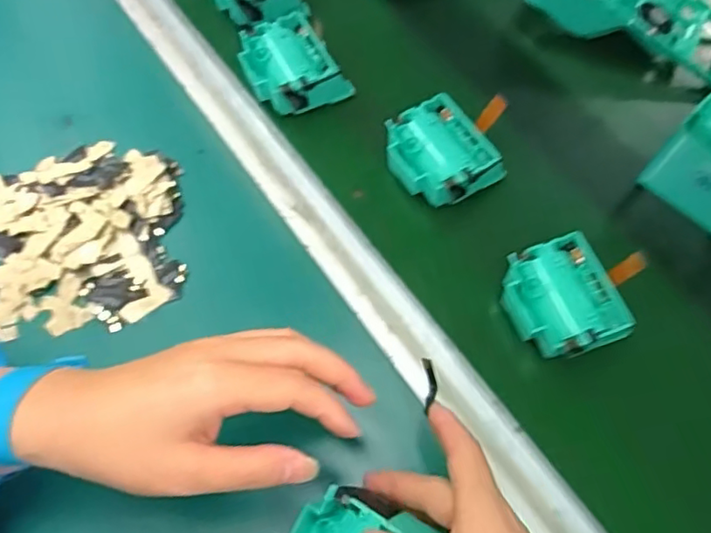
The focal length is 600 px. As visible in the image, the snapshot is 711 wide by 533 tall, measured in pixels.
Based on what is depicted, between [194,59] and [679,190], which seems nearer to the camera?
[679,190]

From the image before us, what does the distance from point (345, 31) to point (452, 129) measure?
0.625 feet

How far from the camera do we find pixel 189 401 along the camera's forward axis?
0.277 meters

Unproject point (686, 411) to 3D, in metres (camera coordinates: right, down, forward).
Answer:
(0.228, 0.100, 0.411)

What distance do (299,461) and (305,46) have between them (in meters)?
0.345

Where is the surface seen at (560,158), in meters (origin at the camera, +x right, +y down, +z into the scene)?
(0.170, -0.090, 0.497)

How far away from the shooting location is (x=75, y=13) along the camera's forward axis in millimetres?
677

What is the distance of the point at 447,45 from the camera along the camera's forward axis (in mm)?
548

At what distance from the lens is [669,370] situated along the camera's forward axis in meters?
0.420

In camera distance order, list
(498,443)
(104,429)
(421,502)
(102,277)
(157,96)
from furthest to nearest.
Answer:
(157,96) > (102,277) > (498,443) > (421,502) > (104,429)

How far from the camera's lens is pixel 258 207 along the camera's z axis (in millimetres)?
465

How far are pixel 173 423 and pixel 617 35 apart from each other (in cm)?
50.7

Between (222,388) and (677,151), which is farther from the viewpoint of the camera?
(677,151)

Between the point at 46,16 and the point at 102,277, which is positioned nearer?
the point at 102,277

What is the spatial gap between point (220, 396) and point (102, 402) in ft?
0.184

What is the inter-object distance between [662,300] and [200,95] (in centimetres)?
40.2

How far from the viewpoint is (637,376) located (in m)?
0.420

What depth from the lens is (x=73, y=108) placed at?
77.1cm

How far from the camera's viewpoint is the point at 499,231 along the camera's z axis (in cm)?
46.8

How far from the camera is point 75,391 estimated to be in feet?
0.949

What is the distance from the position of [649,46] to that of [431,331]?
0.332 meters

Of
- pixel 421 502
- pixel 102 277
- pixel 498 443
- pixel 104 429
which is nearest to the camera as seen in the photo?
pixel 104 429

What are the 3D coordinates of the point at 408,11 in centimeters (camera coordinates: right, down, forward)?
(5.0, -24.1, 56.5)
